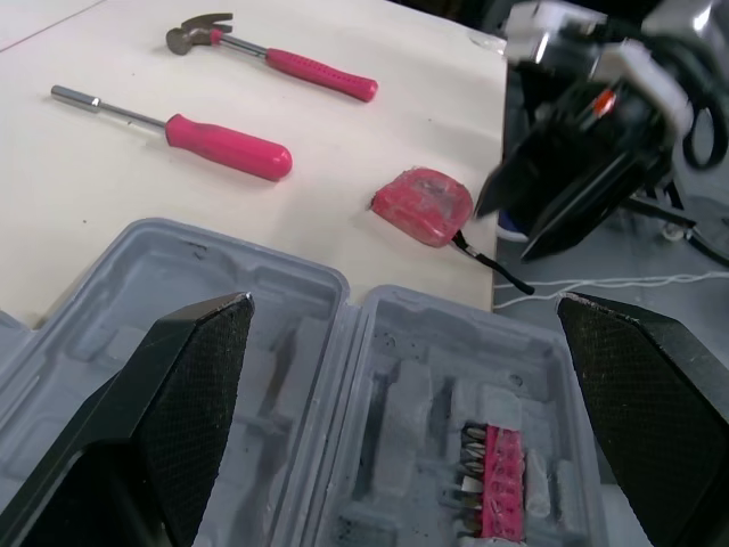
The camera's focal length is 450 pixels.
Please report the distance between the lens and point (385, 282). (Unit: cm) approx. 26.9 cm
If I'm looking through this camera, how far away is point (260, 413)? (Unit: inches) approx. 7.6 in
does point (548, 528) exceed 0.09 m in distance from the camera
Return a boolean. true
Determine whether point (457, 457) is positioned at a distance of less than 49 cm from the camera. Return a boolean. true
